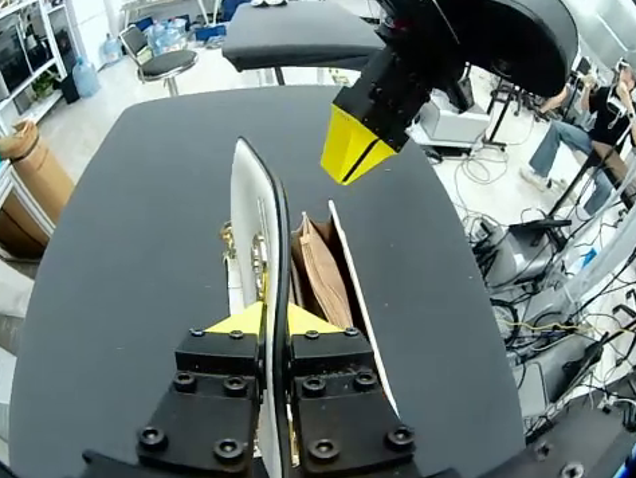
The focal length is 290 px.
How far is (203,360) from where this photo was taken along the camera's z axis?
7.6 centimetres

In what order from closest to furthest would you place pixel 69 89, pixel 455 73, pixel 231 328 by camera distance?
pixel 231 328
pixel 455 73
pixel 69 89

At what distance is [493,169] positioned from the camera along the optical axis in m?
1.761

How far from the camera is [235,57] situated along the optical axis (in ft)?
2.761

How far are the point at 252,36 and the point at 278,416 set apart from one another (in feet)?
3.988

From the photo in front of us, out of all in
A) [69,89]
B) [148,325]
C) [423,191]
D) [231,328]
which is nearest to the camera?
[231,328]

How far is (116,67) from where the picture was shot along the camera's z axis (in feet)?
8.812

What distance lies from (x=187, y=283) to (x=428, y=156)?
1775 millimetres

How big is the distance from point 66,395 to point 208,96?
2.255ft

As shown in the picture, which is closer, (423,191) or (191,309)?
(191,309)

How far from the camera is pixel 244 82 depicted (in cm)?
223.3

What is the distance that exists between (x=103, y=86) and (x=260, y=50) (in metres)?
3.016

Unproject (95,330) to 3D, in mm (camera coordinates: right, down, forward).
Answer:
(-275, 131, 268)

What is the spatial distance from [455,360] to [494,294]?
96.4 cm

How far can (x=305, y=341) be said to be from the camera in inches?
3.63

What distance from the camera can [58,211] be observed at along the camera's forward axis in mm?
724

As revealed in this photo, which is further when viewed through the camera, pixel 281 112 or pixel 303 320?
pixel 281 112

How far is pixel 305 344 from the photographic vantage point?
9.1 centimetres

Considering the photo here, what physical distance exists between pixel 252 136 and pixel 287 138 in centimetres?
6.8

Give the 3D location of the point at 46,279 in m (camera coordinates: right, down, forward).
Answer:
(-0.412, 0.083, 0.286)

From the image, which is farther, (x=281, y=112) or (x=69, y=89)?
(x=69, y=89)

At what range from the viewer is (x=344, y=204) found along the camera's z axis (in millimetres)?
423

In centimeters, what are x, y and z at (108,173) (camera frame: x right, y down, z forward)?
(-39.9, -11.6, 42.5)
